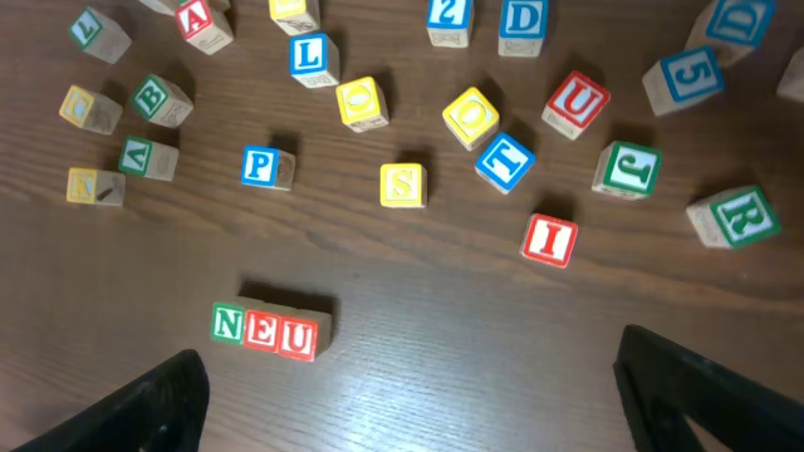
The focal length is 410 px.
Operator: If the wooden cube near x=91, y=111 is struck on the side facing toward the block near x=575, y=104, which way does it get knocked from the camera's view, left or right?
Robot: left
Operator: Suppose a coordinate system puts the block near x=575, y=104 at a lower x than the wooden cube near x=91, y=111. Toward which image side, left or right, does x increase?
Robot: left
